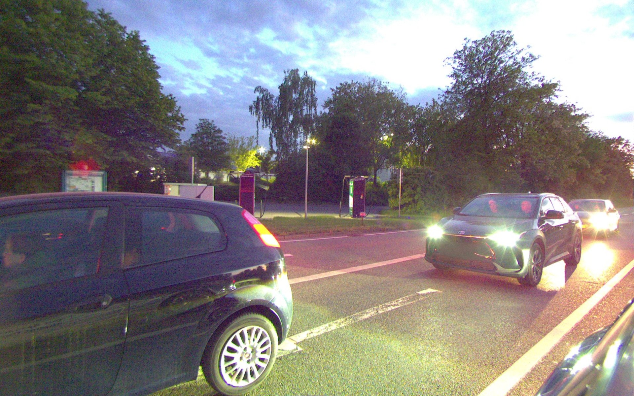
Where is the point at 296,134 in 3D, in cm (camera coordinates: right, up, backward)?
(-187, 666, -3821)

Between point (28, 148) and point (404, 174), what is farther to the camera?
point (404, 174)

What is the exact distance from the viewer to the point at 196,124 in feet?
152

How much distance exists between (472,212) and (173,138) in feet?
63.3

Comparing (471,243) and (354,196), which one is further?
(354,196)

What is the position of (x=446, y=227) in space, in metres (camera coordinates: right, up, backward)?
(2.51, -0.60, -6.16)

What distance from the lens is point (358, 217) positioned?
18608mm

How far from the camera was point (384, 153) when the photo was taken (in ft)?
134

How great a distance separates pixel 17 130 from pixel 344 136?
91.3 ft

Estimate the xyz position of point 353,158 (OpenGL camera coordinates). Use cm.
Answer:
(514, 434, -4096)

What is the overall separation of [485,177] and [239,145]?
180 feet

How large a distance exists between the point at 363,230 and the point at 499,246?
25.5ft

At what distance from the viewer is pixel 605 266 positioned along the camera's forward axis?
23.0 ft

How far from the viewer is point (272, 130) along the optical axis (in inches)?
1414

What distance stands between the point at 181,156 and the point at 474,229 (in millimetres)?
34690

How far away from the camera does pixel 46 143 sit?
16616mm

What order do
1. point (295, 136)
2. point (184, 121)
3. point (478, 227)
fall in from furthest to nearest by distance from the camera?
point (295, 136)
point (184, 121)
point (478, 227)

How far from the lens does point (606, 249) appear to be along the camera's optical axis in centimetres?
944

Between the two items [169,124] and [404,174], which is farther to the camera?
[404,174]

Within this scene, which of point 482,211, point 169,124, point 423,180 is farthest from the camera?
point 423,180

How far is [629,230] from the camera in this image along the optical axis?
14.7m

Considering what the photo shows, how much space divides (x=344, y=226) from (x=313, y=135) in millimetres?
20432

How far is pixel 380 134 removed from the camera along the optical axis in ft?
145
